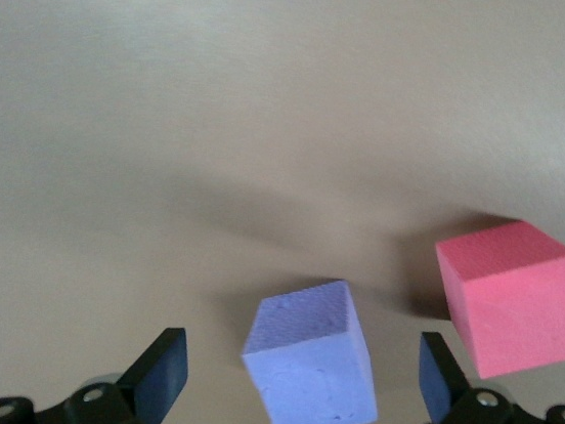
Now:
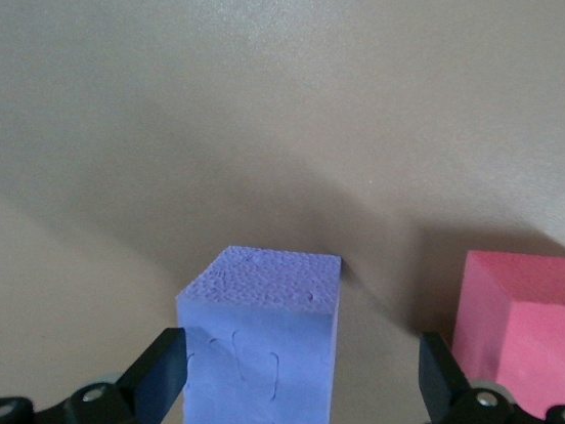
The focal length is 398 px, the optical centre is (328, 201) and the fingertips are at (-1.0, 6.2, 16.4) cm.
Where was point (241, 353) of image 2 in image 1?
[298, 377]
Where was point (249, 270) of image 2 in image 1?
[283, 316]
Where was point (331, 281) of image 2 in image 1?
[342, 304]
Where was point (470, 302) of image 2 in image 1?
[447, 282]
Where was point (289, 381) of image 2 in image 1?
[336, 383]
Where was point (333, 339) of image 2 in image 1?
[355, 345]
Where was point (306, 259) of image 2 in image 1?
[321, 291]
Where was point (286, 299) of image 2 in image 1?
[315, 330]
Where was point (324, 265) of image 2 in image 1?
[335, 292]
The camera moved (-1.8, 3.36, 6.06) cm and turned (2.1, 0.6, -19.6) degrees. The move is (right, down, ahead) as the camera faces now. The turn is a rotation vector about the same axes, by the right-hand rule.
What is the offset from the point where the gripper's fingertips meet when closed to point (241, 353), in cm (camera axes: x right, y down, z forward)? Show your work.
Same point in image 1: (298, 377)
Lens distortion: small
With the camera's turn undone = (298, 377) rotated by (-2.1, -0.6, 19.6) degrees = (233, 373)
Parallax in y = 373 - 353 = 20 px
Pixels from centre = 373 - 201 = 172 px
Depth = (focal length * move down - pixels from centre * move ahead) / parallax = (398 * 3.36 - 172 * 6.06) / 20 = (1337.28 - 1042.32) / 20 = 294.96 / 20 = 14.7 cm
Right of the camera = (x - centre x) * depth / focal length = (241 - 328) * 14.7 / 398 = -3.2 cm
Down from the camera = (y - centre y) * depth / focal length = (353 - 201) * 14.7 / 398 = 5.6 cm
From the fingertips = (right, down, depth) - fingertips = (-3.2, 5.6, 14.7) - (-1.0, 6.2, 16.4) = (-2.2, -0.6, -1.7) cm
Between the fingers? maybe
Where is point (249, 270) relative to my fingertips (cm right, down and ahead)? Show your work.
Same point in image 1: (283, 316)
Lens distortion: small
With the camera's turn undone = (283, 316) rotated by (-2.1, -0.6, 19.6) degrees = (239, 309)
Parallax in y = 309 - 270 = 39 px
Pixels from centre = 309 - 201 = 108 px
Depth = (focal length * move down - pixels from centre * move ahead) / parallax = (398 * 3.36 - 108 * 6.06) / 39 = (1337.28 - 654.48) / 39 = 682.8 / 39 = 17.5 cm
Right of the camera = (x - centre x) * depth / focal length = (249 - 328) * 17.5 / 398 = -3.5 cm
Down from the camera = (y - centre y) * depth / focal length = (270 - 201) * 17.5 / 398 = 3.0 cm
From the fingertips = (right, down, depth) - fingertips = (-3.5, 3.0, 17.5) - (-1.0, 6.2, 16.4) = (-2.5, -3.2, 1.1) cm
Between the fingers? no
